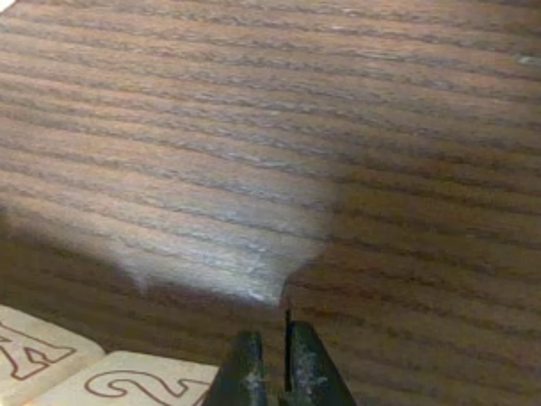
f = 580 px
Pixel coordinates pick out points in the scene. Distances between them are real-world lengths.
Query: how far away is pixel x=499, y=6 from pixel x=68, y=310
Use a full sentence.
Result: Pixel x=68, y=310 and pixel x=499, y=6 are 98 millimetres apart.
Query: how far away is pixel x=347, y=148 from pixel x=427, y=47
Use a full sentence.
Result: Pixel x=427, y=47 and pixel x=347, y=148 are 22 millimetres apart.
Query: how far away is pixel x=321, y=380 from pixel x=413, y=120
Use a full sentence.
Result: Pixel x=413, y=120 and pixel x=321, y=380 are 47 millimetres apart.
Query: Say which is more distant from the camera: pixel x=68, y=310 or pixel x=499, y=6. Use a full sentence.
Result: Looking at pixel x=68, y=310 and pixel x=499, y=6, the one further back is pixel x=68, y=310.
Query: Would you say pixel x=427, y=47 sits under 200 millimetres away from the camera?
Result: yep
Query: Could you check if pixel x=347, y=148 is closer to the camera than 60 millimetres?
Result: nope
